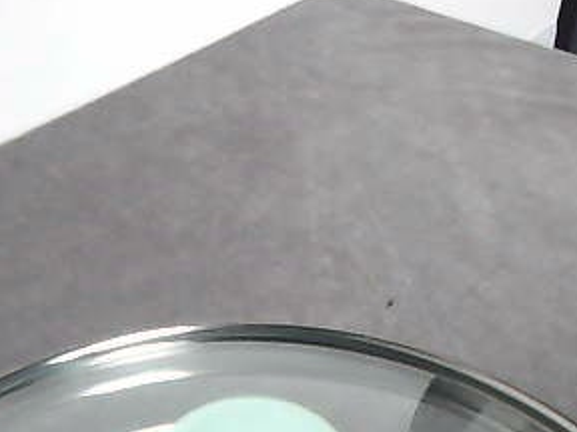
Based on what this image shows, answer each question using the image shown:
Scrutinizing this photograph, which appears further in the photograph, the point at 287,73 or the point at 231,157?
the point at 287,73

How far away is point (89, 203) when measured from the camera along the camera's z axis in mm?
557

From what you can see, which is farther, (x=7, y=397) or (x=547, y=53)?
(x=547, y=53)

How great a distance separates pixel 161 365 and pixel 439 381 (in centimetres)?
5.8

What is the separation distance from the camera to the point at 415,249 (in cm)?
54.0

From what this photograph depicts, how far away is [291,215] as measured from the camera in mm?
561

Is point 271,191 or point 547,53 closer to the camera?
point 271,191

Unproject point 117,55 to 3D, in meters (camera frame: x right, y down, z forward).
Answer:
(-0.124, -0.116, 0.669)

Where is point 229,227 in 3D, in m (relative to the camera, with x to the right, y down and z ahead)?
(-0.036, 0.007, 0.547)

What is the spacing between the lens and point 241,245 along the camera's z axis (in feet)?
1.746

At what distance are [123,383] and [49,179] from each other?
412 mm

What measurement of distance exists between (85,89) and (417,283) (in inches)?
11.36

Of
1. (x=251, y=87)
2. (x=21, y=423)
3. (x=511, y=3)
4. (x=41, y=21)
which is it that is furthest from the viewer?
(x=511, y=3)

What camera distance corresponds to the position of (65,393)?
181mm

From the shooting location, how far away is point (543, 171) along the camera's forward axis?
0.622m

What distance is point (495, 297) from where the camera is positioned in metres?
0.508

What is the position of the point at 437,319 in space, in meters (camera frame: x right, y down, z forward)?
(0.080, 0.056, 0.488)

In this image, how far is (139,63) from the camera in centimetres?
69.1

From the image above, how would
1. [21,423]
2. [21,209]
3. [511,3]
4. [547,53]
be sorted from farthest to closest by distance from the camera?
[511,3] > [547,53] > [21,209] > [21,423]

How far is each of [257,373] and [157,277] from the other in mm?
323

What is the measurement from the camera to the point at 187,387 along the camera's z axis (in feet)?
0.605

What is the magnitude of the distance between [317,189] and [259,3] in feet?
0.863

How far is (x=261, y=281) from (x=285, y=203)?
0.080 metres
